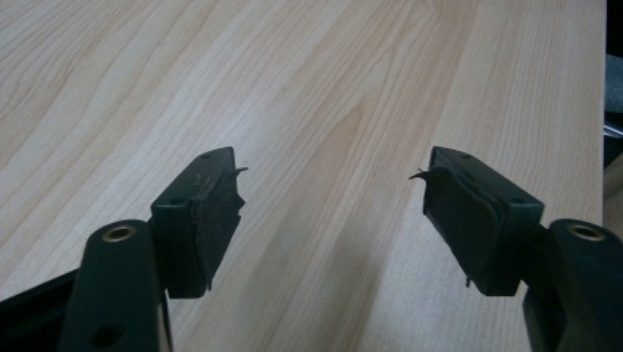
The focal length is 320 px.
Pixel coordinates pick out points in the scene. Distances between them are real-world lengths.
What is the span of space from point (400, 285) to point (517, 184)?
0.078 m

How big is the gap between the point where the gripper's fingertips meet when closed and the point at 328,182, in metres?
0.026

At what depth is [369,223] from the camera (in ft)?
0.429

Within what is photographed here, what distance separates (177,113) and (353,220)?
9.5 cm

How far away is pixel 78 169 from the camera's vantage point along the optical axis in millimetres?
132

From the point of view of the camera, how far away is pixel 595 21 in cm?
21.5

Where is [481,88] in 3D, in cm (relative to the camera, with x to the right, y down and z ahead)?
(9.4, -4.8, 17.5)

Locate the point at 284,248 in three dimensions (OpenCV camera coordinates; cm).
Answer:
(-1.0, 2.8, 12.3)

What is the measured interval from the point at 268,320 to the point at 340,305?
2.6 centimetres

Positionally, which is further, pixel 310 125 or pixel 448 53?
pixel 448 53

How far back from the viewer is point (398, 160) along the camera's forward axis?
0.147 meters

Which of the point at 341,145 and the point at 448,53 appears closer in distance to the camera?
the point at 341,145

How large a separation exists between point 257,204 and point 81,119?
3.61 inches

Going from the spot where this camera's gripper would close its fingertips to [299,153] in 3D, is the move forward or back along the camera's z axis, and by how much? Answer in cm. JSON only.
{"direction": "forward", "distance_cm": 3.0}

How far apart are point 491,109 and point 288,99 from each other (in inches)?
4.24

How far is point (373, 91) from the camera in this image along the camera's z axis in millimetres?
165

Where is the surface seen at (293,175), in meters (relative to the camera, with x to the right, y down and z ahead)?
(-0.007, 0.000, 0.138)

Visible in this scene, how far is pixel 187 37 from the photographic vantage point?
17.4 cm

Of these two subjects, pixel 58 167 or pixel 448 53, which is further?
pixel 448 53

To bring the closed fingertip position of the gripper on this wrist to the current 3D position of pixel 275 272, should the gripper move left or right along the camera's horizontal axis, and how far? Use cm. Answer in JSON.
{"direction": "left", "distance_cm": 2.4}

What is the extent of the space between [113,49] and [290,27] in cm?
9.5

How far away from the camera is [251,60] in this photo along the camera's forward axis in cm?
16.9

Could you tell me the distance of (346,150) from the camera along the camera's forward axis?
0.481 feet

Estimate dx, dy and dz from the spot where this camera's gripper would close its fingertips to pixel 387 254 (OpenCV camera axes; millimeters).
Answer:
(20, 25, 13)

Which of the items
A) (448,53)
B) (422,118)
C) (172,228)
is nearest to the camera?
(172,228)

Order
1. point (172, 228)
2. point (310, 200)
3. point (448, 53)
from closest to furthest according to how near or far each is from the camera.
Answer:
point (172, 228)
point (310, 200)
point (448, 53)

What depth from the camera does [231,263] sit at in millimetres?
118
